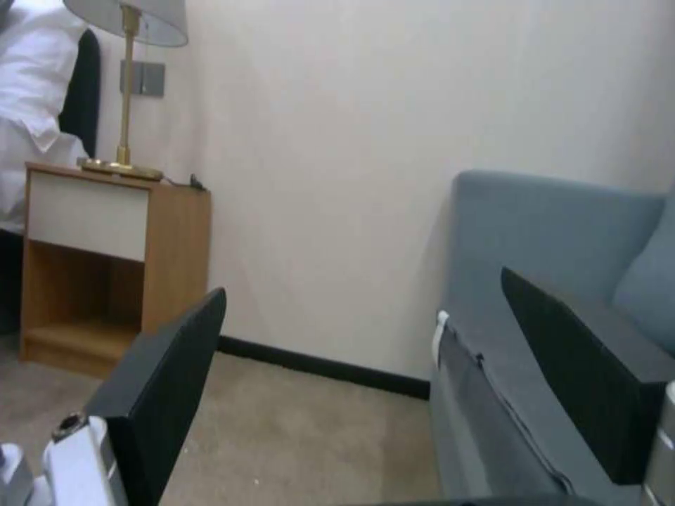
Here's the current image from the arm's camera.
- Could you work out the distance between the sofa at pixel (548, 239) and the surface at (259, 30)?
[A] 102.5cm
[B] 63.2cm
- A
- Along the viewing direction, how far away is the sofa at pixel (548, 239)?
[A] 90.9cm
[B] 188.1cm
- A
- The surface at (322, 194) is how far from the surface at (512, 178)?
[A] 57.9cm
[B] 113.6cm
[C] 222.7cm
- A
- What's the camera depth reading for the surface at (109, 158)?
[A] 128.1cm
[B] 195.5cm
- A
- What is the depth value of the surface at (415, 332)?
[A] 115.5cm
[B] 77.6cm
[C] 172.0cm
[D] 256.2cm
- A
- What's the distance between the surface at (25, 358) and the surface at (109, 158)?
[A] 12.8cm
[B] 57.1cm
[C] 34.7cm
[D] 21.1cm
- B
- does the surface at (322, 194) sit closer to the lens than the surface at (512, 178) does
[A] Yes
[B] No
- B
